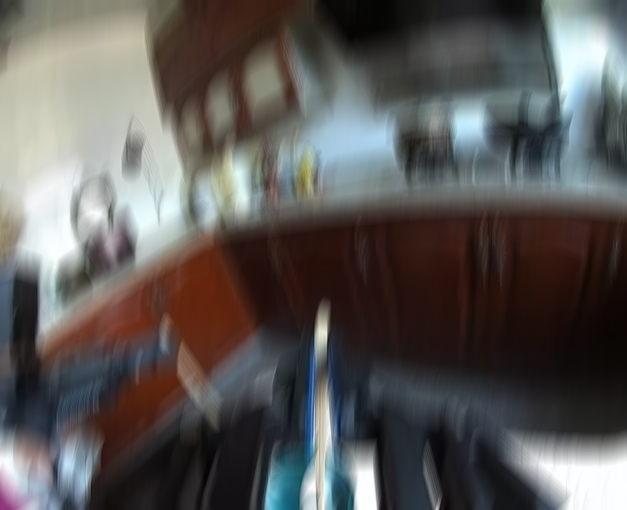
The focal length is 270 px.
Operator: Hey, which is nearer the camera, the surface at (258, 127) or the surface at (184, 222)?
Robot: surface at (258, 127)
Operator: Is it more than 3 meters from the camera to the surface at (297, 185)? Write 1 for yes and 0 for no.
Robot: 0
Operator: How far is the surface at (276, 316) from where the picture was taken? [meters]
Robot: 1.31
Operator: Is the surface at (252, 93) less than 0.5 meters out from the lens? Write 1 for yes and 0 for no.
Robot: 0
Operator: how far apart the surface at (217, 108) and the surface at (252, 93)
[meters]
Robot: 0.29
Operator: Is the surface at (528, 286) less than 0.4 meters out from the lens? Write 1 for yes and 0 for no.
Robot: 0
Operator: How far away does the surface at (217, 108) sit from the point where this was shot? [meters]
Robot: 1.28
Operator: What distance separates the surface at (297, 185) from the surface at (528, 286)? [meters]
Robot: 1.08
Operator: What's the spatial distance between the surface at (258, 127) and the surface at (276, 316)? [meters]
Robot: 0.99
